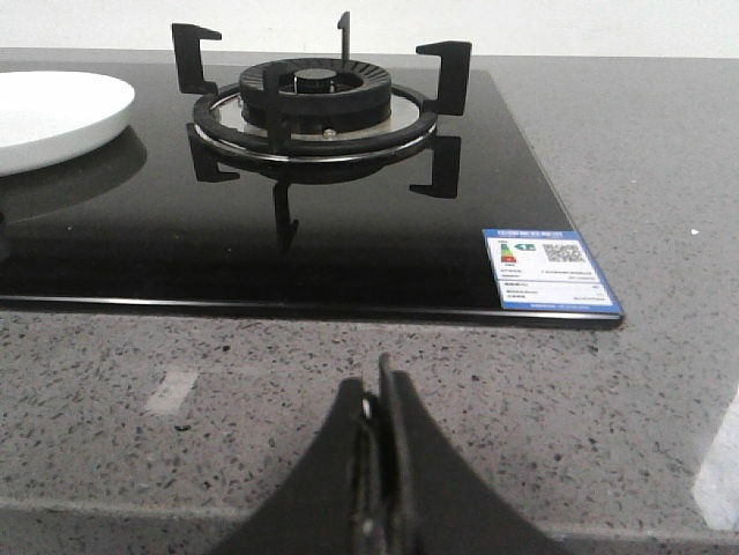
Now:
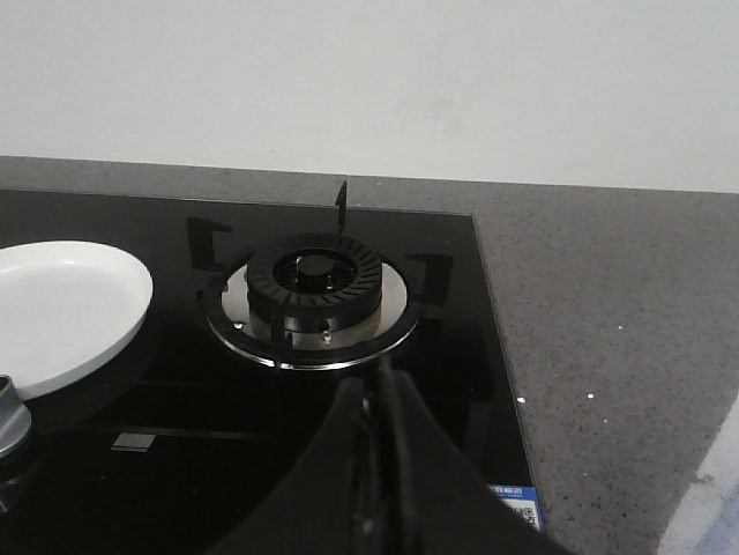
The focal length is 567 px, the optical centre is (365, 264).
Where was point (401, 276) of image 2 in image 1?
[411, 101]
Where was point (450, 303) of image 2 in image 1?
[468, 122]
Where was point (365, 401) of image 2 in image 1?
on the gripper
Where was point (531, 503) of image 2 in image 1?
[575, 242]
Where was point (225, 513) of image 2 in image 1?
[214, 255]
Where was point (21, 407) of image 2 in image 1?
out of view
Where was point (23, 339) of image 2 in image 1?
out of view
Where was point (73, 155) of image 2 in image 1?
[60, 43]
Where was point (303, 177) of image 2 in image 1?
[303, 54]
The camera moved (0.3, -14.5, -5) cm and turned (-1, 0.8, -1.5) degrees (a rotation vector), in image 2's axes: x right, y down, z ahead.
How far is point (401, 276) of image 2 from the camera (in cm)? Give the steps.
In image 1: (411, 101)
Lens distortion: small
Corrected for the turn = (411, 101) rotated by (1, -0.8, 1.5) degrees = (408, 92)
Parallax in y = 92 - 276 = -184 px
Pixels from centre = 92 - 264 = -172 px
Depth = (focal length * move down - pixels from centre * move ahead) / parallax = (567 * (-14.5) - (-172) * (-5)) / (-184) = (-8221.5 - 860) / (-184) = -9081.5 / (-184) = 49.4 cm
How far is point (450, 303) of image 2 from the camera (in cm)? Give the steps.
In image 1: (468, 122)
Lens distortion: small
Corrected for the turn = (468, 122) rotated by (1, -0.8, 1.5) degrees = (464, 114)
Parallax in y = 114 - 303 = -189 px
Pixels from centre = 114 - 264 = -150 px
Depth = (focal length * move down - pixels from centre * move ahead) / parallax = (567 * (-14.5) - (-150) * (-5)) / (-189) = (-8221.5 - 750) / (-189) = -8971.5 / (-189) = 47.5 cm
